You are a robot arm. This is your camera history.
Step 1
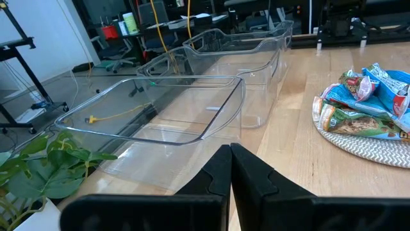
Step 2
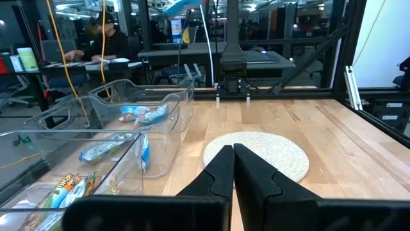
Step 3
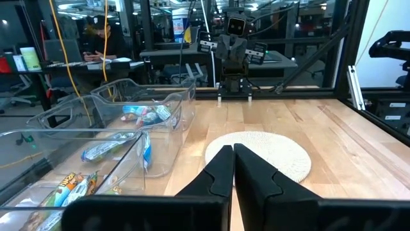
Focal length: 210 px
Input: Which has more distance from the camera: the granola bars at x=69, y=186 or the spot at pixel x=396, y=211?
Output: granola bars at x=69, y=186
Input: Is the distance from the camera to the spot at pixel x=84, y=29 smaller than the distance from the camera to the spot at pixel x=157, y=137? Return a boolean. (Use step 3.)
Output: False
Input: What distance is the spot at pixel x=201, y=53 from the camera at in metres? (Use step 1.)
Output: 0.528
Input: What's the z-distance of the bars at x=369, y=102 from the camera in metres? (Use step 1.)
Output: 0.277
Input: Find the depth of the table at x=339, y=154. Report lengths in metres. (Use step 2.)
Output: 0.414
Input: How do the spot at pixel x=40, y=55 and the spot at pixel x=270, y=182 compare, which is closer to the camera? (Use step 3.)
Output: spot at pixel x=270, y=182
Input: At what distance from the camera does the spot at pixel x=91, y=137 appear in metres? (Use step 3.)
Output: 0.365
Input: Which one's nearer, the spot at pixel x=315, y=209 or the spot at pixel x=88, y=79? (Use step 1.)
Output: spot at pixel x=315, y=209
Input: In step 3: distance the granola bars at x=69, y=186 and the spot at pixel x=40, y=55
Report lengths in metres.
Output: 2.587
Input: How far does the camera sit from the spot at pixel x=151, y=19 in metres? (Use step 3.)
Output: 1.053
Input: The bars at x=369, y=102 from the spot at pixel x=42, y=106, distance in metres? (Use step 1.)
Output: 3.696
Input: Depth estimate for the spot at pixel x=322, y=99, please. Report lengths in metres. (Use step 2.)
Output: 0.724
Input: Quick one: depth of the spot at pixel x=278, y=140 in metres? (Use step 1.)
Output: 0.320
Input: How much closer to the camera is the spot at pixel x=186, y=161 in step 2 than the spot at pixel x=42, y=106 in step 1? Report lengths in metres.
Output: 2.508
